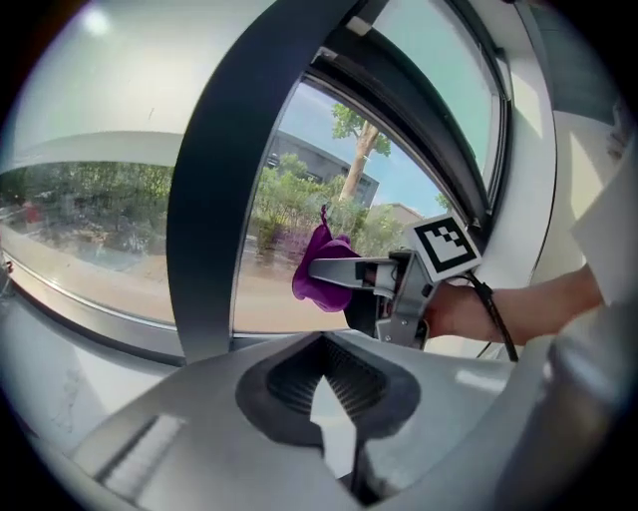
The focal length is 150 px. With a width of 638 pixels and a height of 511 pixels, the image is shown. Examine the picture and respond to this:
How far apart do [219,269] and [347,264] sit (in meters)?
0.14

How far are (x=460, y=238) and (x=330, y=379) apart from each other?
17.6 cm

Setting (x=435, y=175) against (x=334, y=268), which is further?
(x=435, y=175)

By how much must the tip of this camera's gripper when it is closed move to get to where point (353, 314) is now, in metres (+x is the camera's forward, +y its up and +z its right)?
(0.081, -0.026, 0.037)

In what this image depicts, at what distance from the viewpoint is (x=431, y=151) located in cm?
28.5

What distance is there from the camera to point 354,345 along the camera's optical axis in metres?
0.08

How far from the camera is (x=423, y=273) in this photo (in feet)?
0.40

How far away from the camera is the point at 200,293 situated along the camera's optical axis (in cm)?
14.1

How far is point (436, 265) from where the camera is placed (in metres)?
0.12

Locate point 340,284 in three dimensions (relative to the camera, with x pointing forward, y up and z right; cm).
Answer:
(16.9, -3.3, 2.3)

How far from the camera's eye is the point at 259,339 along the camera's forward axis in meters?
0.33

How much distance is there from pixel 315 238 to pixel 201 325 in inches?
7.45

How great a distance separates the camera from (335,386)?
0.292 ft

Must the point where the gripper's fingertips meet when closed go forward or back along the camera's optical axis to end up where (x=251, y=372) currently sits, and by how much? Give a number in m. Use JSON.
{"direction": "back", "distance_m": 0.057}

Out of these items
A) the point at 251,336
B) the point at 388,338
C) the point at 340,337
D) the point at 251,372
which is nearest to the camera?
the point at 251,372

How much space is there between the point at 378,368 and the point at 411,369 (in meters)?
0.01

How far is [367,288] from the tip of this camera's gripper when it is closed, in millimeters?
64

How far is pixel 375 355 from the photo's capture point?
0.221 ft

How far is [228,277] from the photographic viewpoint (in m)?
0.15

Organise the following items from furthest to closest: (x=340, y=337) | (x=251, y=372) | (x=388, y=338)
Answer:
1. (x=388, y=338)
2. (x=340, y=337)
3. (x=251, y=372)

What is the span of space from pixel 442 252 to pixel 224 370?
182 mm

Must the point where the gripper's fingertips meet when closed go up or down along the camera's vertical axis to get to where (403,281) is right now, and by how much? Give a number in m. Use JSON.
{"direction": "up", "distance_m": 0.030}

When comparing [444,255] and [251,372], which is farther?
[444,255]

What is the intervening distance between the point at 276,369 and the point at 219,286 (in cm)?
12.8

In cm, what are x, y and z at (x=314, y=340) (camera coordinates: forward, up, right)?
(9.1, -5.6, -0.4)

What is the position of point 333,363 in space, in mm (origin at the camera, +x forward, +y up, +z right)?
(90, -74, 9)

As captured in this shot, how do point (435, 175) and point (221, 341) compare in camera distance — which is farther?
point (435, 175)
